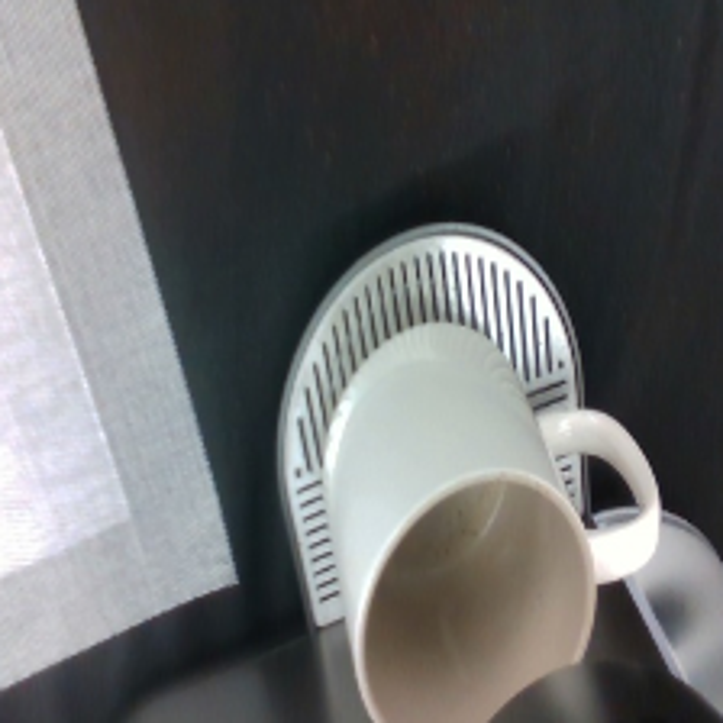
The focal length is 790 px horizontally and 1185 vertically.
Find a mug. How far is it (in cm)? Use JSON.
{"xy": [469, 569], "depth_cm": 38.6}
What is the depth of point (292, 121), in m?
0.35
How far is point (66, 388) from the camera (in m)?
0.37
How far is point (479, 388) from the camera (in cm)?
33.0
